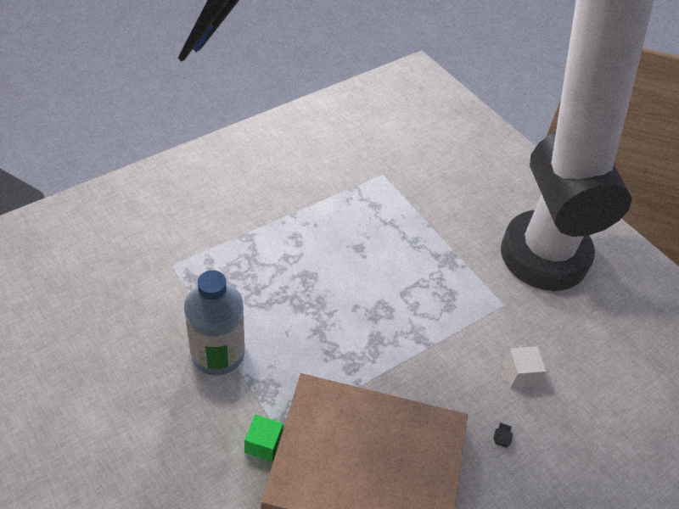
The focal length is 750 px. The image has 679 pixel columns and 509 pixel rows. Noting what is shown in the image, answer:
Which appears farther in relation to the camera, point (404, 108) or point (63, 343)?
point (404, 108)

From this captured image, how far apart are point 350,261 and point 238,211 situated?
17.6cm

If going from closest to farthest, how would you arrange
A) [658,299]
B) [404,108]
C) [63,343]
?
[63,343], [658,299], [404,108]

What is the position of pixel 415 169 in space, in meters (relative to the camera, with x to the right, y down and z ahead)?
(0.115, -0.129, 1.138)

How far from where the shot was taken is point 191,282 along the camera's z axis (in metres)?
0.973

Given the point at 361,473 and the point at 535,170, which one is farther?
the point at 535,170

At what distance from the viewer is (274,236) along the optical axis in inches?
40.67

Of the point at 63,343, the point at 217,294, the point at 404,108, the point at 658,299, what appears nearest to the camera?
the point at 217,294

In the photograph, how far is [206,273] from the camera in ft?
2.648

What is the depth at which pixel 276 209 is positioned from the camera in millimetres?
1065

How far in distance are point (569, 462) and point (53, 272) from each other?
2.204ft

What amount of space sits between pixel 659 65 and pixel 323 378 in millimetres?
1081

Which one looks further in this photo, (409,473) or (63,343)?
(63,343)

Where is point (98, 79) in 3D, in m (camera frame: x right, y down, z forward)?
(-0.846, -0.614, 2.644)

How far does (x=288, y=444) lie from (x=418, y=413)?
0.497 feet

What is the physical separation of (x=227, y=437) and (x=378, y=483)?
178mm

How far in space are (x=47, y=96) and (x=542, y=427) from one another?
2213 mm

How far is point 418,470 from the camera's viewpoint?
31.83 inches

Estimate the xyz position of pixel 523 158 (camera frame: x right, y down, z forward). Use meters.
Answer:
(0.286, -0.150, 1.173)

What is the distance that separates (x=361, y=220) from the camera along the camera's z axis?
1064 millimetres

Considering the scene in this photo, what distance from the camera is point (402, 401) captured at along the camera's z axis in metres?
0.859

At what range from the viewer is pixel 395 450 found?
2.694 ft

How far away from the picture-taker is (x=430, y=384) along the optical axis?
907 mm
